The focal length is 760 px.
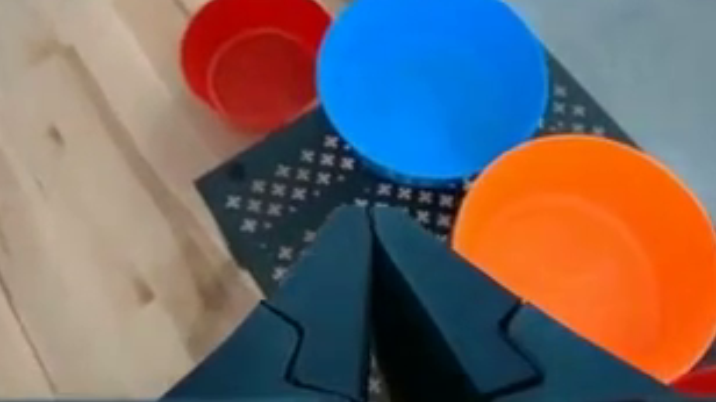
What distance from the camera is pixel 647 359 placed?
36.1 centimetres

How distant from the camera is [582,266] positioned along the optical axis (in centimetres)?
38.9

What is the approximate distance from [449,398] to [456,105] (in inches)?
14.07

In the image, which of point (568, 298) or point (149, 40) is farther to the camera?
point (149, 40)

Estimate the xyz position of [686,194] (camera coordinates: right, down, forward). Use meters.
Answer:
(0.151, -0.004, 0.361)

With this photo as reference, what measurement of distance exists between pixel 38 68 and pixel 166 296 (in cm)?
21.9

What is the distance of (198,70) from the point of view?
568mm

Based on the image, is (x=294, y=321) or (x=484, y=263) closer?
(x=294, y=321)

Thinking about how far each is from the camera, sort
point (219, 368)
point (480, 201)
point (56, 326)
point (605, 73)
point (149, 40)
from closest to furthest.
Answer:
point (219, 368), point (480, 201), point (56, 326), point (149, 40), point (605, 73)

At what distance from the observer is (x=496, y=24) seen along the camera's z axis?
408mm

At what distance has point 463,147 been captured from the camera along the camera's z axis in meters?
0.403

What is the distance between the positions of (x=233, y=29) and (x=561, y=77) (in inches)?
10.48

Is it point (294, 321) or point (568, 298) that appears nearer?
point (294, 321)

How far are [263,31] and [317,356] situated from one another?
55.7 centimetres

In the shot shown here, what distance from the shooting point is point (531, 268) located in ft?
1.268

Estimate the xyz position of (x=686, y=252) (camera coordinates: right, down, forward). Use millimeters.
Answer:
(153, 23, 367)

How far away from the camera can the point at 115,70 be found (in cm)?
58.9

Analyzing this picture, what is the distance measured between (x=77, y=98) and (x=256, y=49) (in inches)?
5.75

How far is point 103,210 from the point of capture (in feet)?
1.799

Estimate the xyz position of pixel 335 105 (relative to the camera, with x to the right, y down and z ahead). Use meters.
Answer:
(-0.012, -0.049, 0.385)

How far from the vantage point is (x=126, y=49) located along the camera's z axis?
596mm

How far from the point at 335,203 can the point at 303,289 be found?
1.096 feet

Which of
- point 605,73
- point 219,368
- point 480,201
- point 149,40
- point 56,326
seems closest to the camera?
point 219,368
